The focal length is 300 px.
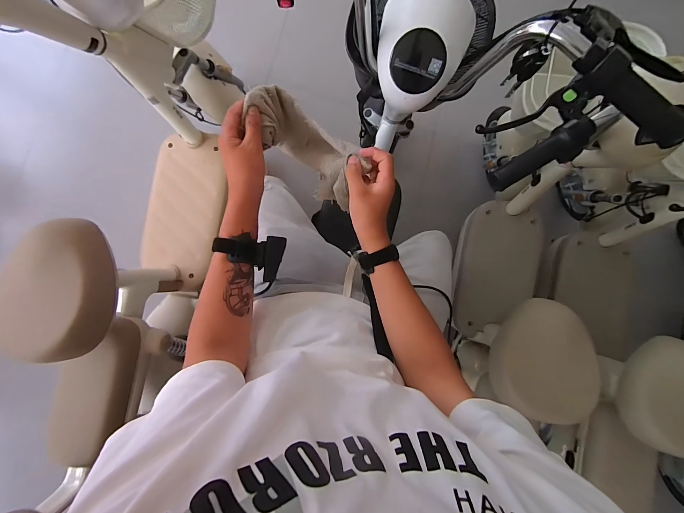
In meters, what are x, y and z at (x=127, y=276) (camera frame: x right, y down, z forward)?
(-0.537, 0.049, 0.749)

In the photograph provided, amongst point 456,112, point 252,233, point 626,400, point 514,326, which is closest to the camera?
point 252,233

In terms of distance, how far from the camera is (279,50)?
133.6cm

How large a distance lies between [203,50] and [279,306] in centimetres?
94.1

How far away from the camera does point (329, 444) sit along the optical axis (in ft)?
0.816

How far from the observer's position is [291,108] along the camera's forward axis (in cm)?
47.7

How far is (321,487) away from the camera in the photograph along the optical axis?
198 mm

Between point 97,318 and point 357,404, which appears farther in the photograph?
point 97,318

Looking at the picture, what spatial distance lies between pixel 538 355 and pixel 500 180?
0.448 metres

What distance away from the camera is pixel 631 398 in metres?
0.783

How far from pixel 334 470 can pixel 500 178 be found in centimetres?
44.8

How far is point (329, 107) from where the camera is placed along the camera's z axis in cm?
148.5

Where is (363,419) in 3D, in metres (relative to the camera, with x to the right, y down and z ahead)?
(0.021, 0.157, 0.287)

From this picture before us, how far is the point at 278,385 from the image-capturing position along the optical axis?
291 mm

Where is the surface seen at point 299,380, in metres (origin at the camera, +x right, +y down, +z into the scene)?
(-0.044, 0.128, 0.311)

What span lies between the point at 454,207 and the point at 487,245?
52.2 cm

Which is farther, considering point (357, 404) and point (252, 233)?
point (252, 233)

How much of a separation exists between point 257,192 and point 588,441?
1182 mm

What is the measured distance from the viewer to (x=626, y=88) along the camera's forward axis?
35.9 centimetres

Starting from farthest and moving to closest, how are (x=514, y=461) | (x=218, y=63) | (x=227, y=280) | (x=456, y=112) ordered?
(x=456, y=112) → (x=218, y=63) → (x=227, y=280) → (x=514, y=461)

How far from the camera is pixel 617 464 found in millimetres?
857

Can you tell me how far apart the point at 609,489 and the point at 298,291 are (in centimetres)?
110.2

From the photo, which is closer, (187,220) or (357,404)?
(357,404)
